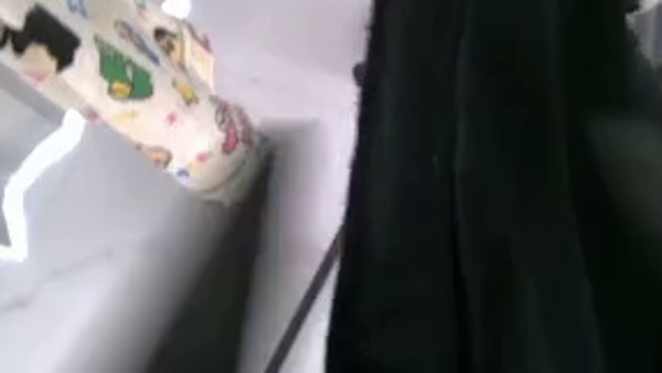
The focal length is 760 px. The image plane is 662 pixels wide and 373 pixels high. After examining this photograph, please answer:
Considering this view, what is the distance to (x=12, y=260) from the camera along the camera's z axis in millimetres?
1410

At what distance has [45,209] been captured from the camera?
1.447 m

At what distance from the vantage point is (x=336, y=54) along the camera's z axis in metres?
1.420

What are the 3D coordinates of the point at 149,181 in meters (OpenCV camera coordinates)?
(-0.338, -0.010, 1.440)

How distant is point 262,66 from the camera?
145.5 centimetres

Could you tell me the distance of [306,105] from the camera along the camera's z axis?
1.397 metres

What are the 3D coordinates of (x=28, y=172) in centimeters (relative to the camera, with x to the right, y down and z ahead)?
(-54.8, -2.7, 141.5)

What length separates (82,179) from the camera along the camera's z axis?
1.470 metres

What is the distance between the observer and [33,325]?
137.7 cm

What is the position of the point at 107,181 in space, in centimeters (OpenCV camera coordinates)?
(-41.8, -1.0, 145.4)

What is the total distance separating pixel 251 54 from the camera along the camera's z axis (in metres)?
1.471

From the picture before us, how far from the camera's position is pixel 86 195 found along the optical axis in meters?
1.453
